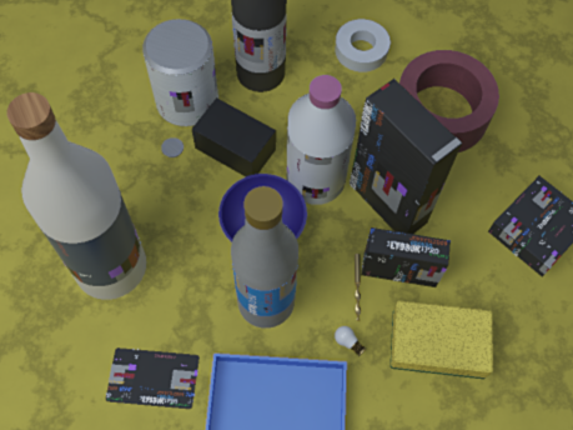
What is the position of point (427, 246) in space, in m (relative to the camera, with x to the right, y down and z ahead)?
(0.140, 0.032, 0.748)

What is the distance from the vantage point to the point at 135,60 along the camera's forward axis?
3.025 ft

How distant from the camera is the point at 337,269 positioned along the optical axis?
810 millimetres

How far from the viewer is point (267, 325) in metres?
0.773

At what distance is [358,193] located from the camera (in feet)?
2.774

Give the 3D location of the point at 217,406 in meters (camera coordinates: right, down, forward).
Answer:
(-0.067, 0.187, 0.744)

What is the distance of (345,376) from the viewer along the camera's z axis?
74.0 cm

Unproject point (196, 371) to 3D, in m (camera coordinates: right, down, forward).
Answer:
(-0.090, 0.157, 0.760)

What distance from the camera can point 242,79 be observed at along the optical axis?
2.938 feet

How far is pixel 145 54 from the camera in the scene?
2.606 feet

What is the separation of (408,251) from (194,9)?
1.437 feet

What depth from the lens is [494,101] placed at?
0.847 metres

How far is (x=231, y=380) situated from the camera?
2.476 feet

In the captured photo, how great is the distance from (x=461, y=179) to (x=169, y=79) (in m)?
0.346
